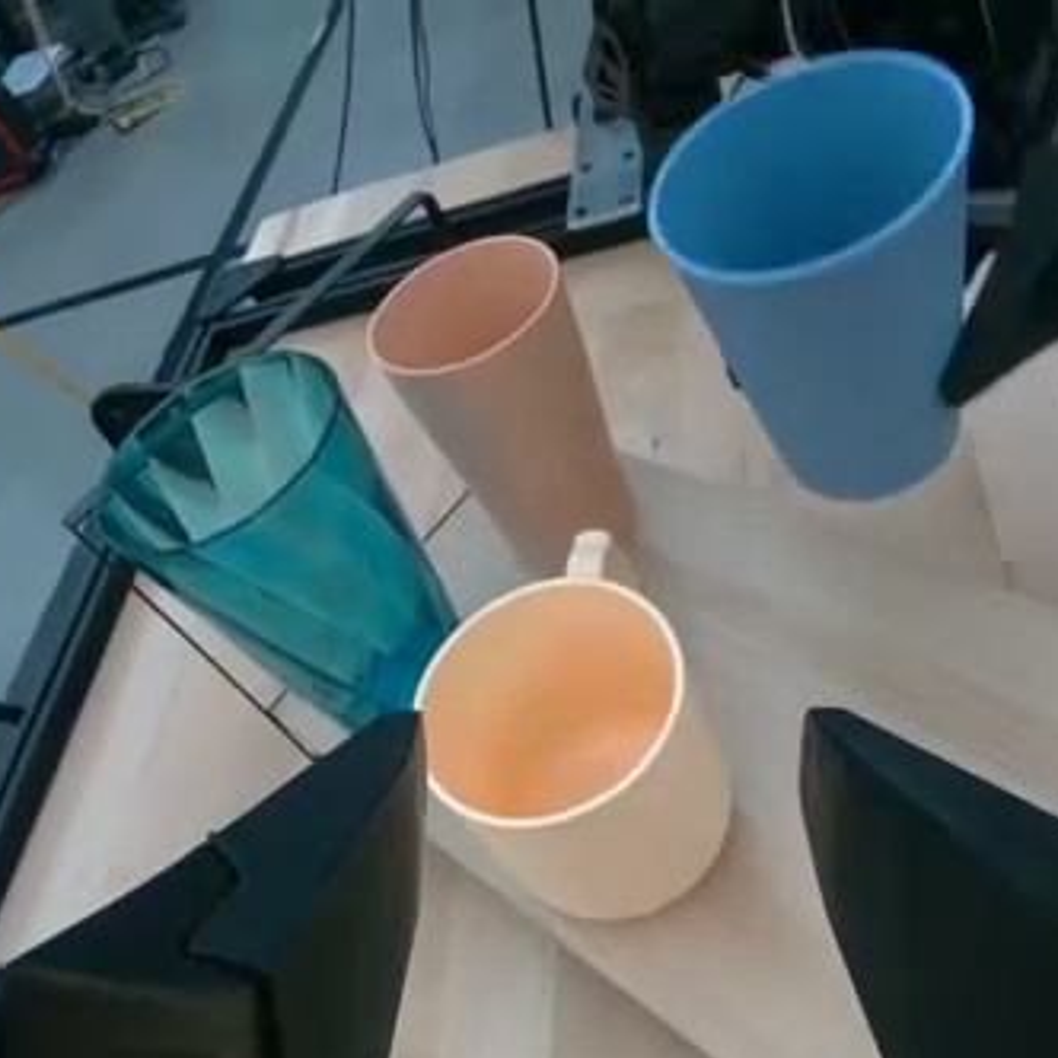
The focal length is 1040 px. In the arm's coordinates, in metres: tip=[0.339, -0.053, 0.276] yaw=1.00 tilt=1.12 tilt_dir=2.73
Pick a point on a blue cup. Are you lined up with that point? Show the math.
Blue cup: at (320, 578)
Spot straight below the gripper: below the image
Gap right in the image ≈ -0.118 m
Gap up in the image ≈ 0.165 m
Image right, in the arm's axes = (cos(yaw), sin(yaw)) = (cos(1.00), sin(1.00)) = (0.540, 0.841)
Image up, in the arm's axes = (-sin(yaw), cos(yaw)) = (-0.841, 0.540)
Move = gap right × image right + gap up × image up = -0.118 × (0.540, 0.841) + 0.165 × (-0.841, 0.540) = (-0.202, -0.010) m
Target = tip + move = (0.339, -0.053) + (-0.202, -0.010) = (0.137, -0.063) m
Distance to move = √((-0.202)² + (-0.010)²) = 0.202 m
Lined up (within 0.02 m)? 0.202 ≥ 0.02, so no
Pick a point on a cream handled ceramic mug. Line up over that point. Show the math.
Cream handled ceramic mug: at (568, 737)
Spot straight below the gripper: below the image
Gap right in the image ≈ -0.060 m
Gap up in the image ≈ 0.144 m
Image right, in the arm's axes = (cos(yaw), sin(yaw)) = (cos(1.00), sin(1.00)) = (0.540, 0.841)
Image up, in the arm's axes = (-sin(yaw), cos(yaw)) = (-0.841, 0.540)
Move = gap right × image right + gap up × image up = -0.060 × (0.540, 0.841) + 0.144 × (-0.841, 0.540) = (-0.154, 0.027) m
Target = tip + move = (0.339, -0.053) + (-0.154, 0.027) = (0.185, -0.026) m
Distance to move = √((-0.154)² + 0.027²) = 0.156 m
Lined up before moving (within 0.02 m)? 0.156 ≥ 0.02, so no
